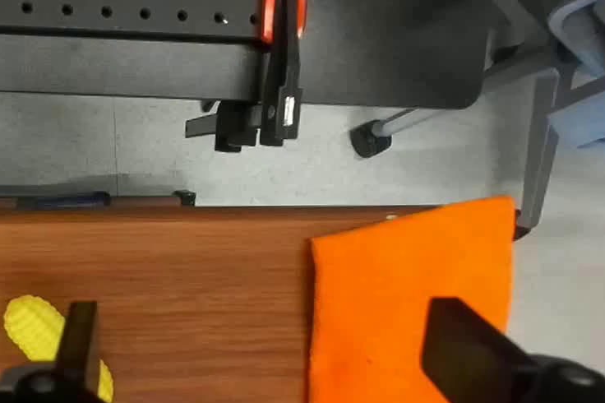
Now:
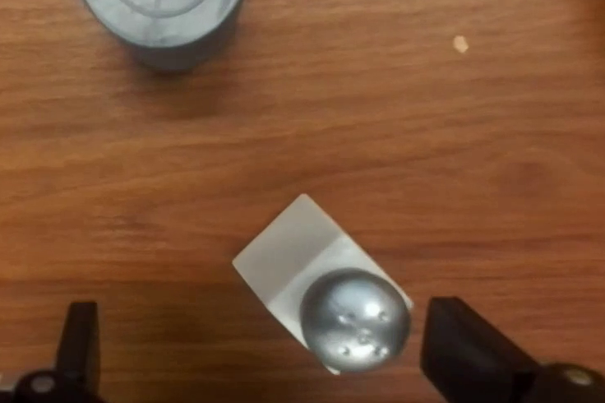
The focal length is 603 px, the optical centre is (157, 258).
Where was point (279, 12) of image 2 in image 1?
out of view
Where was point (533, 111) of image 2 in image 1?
out of view
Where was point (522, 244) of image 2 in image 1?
out of view
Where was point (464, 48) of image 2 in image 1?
out of view
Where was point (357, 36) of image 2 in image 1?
out of view
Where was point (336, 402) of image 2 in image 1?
out of view
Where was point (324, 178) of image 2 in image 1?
out of view
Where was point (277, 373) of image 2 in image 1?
out of view
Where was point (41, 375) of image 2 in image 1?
on the gripper
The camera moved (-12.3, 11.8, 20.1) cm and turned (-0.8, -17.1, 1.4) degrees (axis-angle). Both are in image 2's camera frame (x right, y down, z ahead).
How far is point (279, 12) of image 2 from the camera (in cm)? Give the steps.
Same point in image 1: out of view, so can't triangulate
Depth ≈ 20.0 cm
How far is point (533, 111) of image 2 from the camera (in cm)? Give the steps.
Same point in image 1: out of view, so can't triangulate
Depth ≈ 20.0 cm
